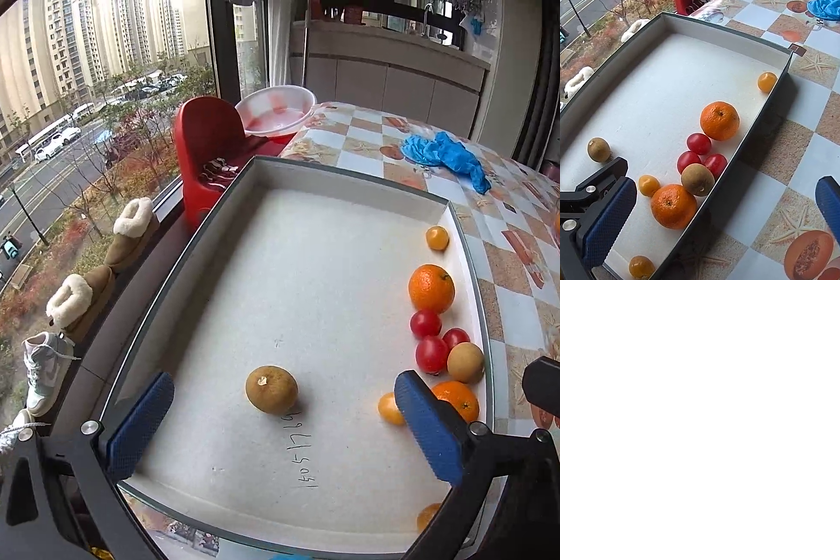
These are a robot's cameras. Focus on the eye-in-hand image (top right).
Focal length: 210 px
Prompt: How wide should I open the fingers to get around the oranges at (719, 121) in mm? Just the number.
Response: 38

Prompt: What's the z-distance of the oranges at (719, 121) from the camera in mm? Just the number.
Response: 193

